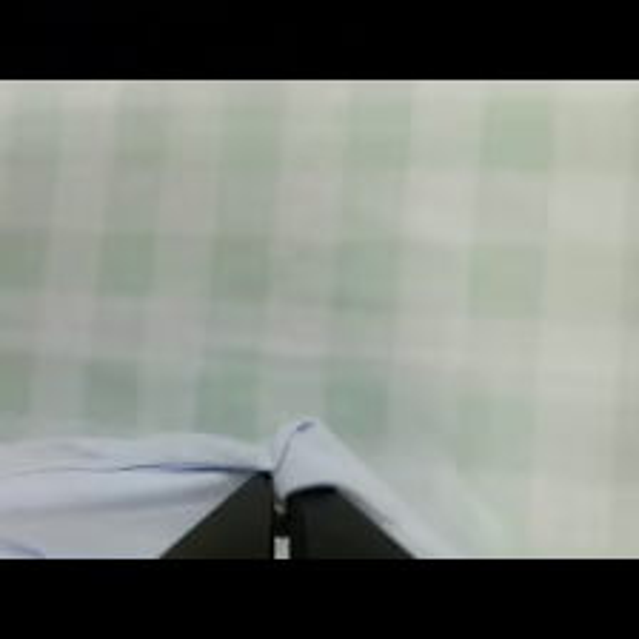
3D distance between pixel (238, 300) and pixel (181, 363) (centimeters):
5
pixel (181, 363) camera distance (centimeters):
41
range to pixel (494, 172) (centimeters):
38
